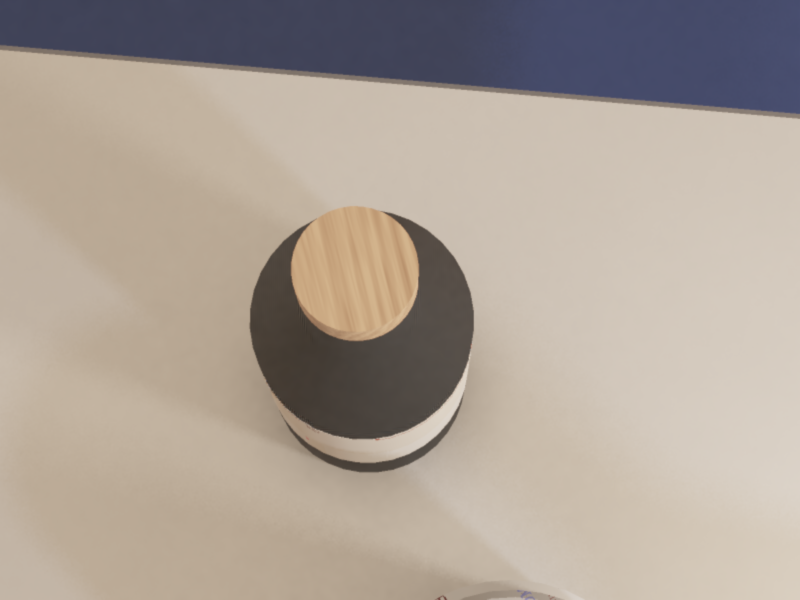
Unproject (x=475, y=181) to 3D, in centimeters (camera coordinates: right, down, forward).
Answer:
(2.4, -3.7, 93.4)

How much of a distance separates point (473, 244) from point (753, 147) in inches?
3.70

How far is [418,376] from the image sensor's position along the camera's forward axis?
767mm

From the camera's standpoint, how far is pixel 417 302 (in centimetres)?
73.2

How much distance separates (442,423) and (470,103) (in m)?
0.123

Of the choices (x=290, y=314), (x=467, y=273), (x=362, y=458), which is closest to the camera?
(x=290, y=314)

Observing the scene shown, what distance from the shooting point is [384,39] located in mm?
1626

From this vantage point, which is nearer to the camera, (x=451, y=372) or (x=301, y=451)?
(x=451, y=372)

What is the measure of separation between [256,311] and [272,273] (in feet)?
0.039

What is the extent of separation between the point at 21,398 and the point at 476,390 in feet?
0.467

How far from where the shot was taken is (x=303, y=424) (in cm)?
81.6

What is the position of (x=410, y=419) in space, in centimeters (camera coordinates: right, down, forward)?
(0.3, 3.2, 78.4)

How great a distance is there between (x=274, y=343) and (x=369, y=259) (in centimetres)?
8.1

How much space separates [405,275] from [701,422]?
0.817 feet

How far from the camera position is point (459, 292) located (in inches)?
30.72

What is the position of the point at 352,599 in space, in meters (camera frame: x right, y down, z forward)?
(-0.015, 0.093, 0.916)

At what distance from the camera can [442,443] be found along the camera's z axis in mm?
923

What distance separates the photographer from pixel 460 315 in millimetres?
778

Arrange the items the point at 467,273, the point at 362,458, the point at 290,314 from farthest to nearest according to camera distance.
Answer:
1. the point at 467,273
2. the point at 362,458
3. the point at 290,314

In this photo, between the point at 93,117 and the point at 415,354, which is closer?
the point at 415,354

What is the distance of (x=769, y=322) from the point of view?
927 mm

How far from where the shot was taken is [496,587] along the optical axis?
792mm

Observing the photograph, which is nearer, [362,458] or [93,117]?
[362,458]
